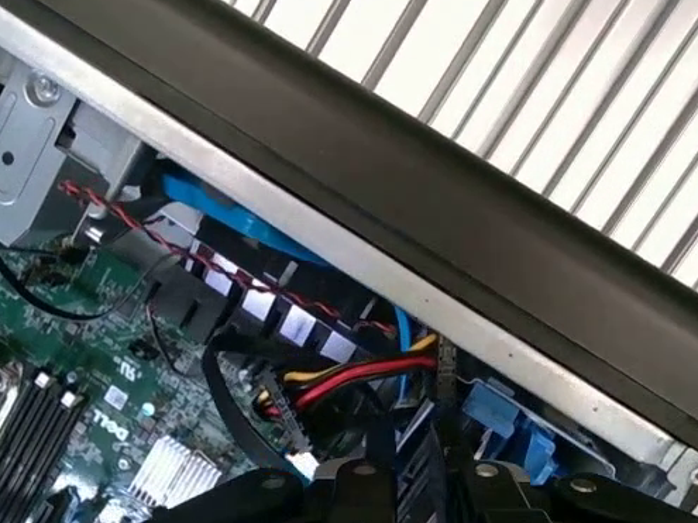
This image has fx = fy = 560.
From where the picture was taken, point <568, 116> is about 31.5 cm away.
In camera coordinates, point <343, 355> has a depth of 24.1 cm.
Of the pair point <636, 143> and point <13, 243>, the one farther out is point <636, 143>.
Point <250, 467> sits 34.0 cm from the camera.
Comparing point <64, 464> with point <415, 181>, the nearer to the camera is point <415, 181>.
